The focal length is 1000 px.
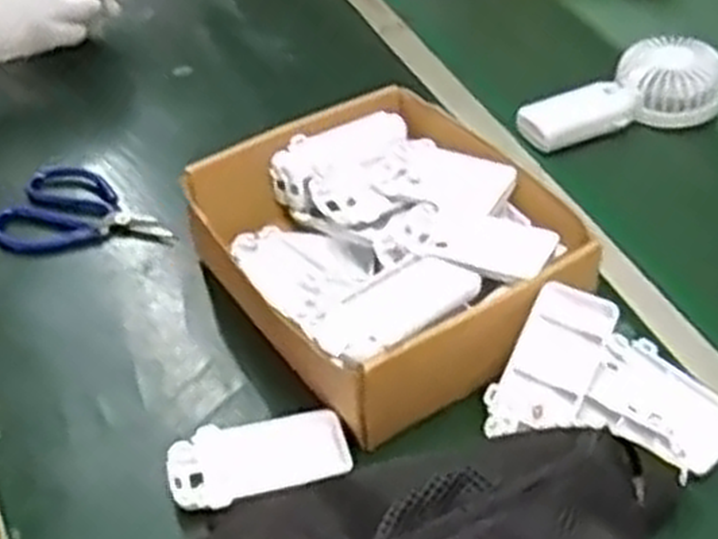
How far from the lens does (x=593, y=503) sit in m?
0.477

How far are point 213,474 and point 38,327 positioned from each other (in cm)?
17.7

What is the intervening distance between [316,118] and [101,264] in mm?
178

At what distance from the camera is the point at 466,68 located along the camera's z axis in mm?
924

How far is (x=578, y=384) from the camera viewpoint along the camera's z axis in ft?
1.801

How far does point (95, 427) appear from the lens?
57.6 centimetres

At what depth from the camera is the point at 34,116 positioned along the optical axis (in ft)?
2.901

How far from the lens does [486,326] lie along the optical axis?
54.9 cm

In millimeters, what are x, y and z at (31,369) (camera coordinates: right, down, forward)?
(-200, 61, 618)

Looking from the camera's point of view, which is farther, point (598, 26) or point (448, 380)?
point (598, 26)

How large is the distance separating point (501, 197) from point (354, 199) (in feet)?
0.328

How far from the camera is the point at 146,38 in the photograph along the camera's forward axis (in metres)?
0.942

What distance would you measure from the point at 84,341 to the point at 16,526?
0.130 meters

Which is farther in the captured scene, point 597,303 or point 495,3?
point 495,3

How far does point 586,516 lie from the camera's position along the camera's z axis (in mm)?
463

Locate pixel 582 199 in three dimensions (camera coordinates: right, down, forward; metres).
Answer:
(0.175, -0.055, 0.783)

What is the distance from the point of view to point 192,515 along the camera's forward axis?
52.5cm

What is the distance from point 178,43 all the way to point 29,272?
1.122 ft

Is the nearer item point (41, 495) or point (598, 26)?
point (41, 495)

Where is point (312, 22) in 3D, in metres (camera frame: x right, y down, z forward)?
(-0.044, -0.235, 0.955)

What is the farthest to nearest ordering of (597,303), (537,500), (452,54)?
(452,54) → (597,303) → (537,500)

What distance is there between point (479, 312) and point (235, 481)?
0.162m

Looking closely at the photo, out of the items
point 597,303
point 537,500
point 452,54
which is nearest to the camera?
point 537,500
